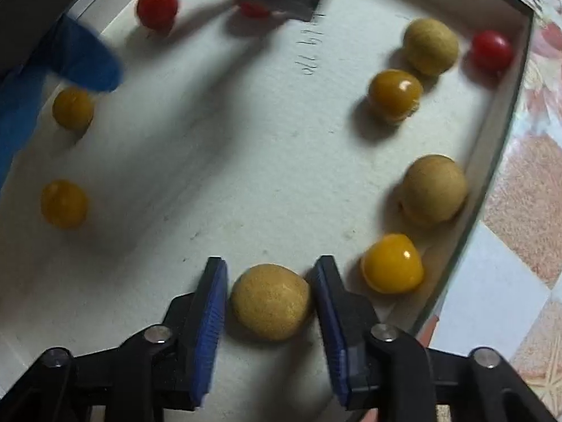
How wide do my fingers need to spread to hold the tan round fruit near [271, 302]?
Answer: Somewhere near 2.7 centimetres.
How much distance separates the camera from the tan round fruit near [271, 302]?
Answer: Somewhere near 10.5 centimetres.
